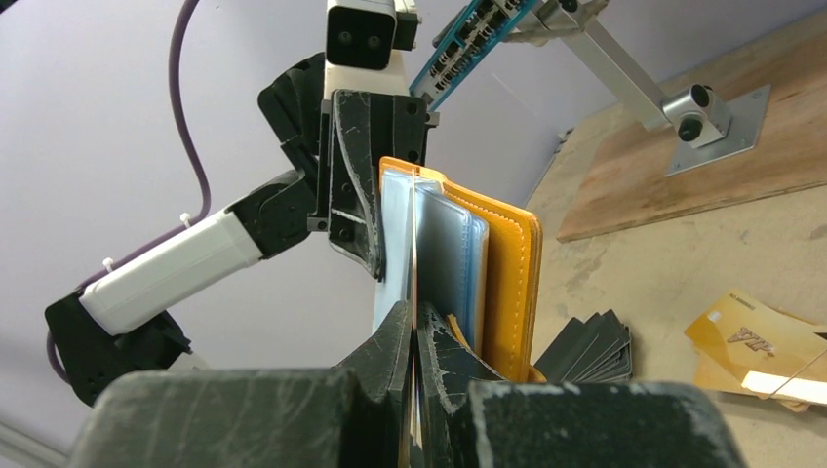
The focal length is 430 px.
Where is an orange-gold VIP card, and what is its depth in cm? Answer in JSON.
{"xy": [765, 345], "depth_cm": 29.3}
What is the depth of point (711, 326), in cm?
33.6
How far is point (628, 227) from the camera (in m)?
0.53
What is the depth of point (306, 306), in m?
0.79
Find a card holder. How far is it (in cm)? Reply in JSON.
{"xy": [515, 231], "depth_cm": 11.1}
